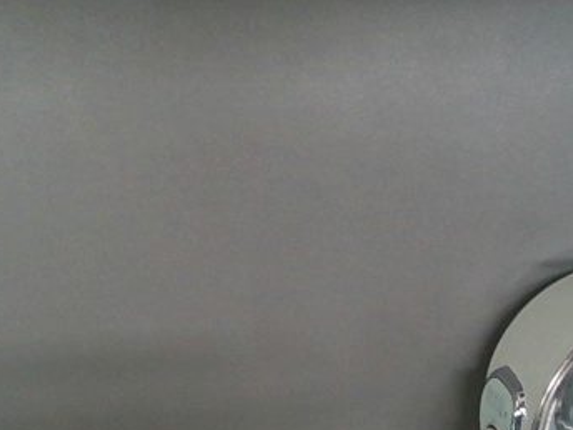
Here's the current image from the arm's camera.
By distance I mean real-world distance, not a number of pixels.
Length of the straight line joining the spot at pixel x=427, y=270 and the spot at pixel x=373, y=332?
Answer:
73 mm.
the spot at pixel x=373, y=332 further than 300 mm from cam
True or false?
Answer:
True.
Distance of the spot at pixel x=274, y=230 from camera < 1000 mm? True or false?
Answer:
True.
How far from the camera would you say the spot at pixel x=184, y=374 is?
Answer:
585 mm.
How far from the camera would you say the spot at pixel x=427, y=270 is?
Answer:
572 mm.
